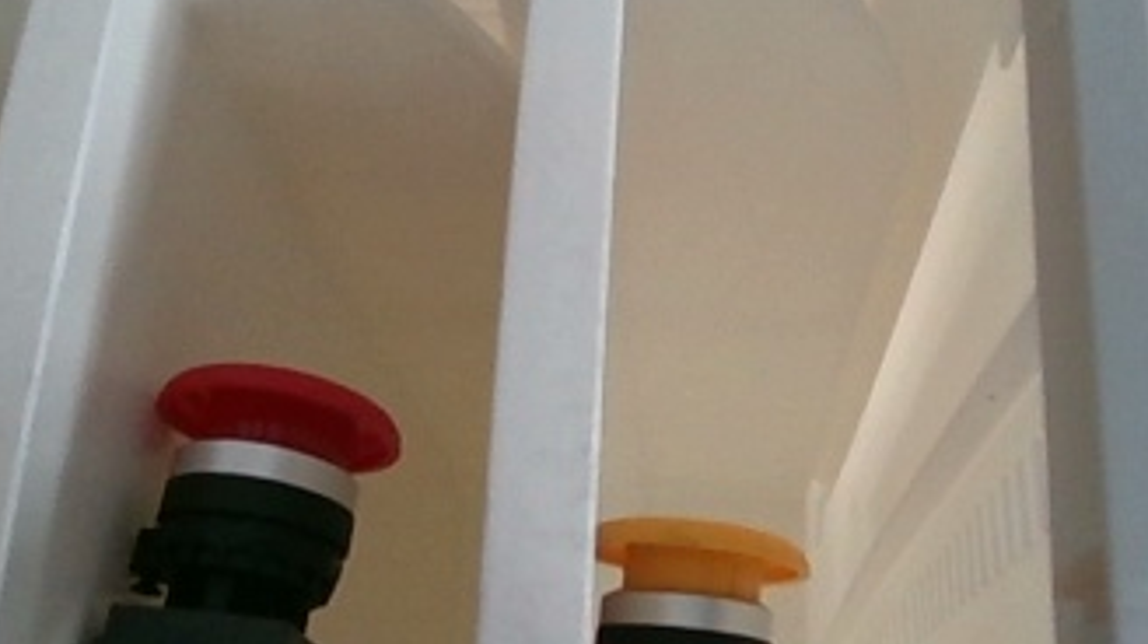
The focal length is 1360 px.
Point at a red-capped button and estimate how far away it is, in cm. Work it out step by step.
Pixel: (316, 418)
Opposite edges: (167, 388), (397, 436)
Apparent span = √((397 − 167)² + (436 − 388)²) = 235 px
Actual span ≈ 3.7 cm
Distance = focal length × actual span / apparent span = 1360 × 3.7 / 235 = 21.4 cm
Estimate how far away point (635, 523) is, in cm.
22.3
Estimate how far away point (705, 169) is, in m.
0.255
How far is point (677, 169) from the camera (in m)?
0.255
